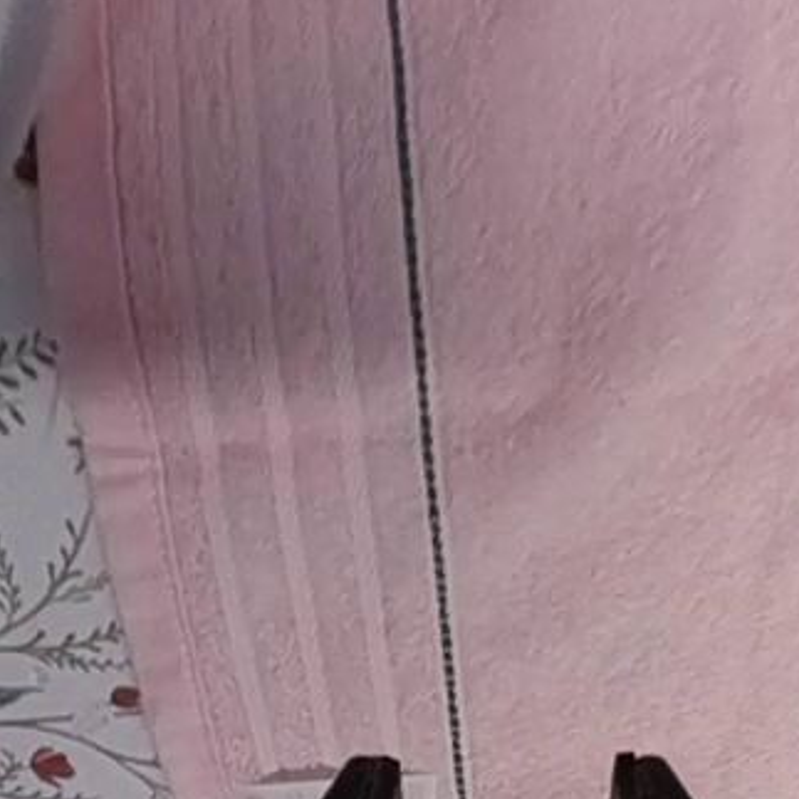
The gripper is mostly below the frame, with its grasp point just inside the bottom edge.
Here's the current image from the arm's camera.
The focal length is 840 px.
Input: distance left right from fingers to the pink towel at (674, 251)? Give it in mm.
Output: Laterally, the pink towel at (674, 251) lies away from the gripper tips by 35mm right.
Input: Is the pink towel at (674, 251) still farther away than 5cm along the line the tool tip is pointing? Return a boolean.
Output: true
